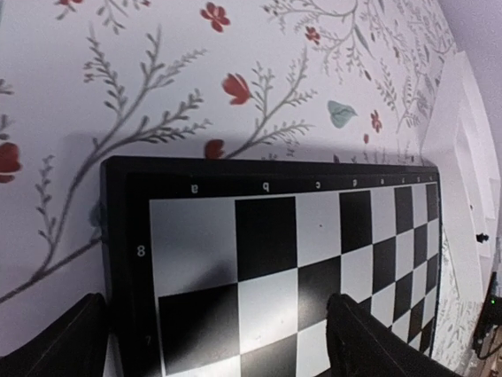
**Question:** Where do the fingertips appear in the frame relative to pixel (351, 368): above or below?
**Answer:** The fingertips appear above pixel (351, 368) in the frame.

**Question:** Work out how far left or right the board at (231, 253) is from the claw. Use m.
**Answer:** 0.005 meters to the right.

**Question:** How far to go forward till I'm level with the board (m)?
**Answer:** About 0.023 meters.

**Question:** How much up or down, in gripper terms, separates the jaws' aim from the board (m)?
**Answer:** You need 0.007 meters up.

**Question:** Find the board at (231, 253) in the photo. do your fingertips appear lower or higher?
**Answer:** The fingertips are lower in the photo.

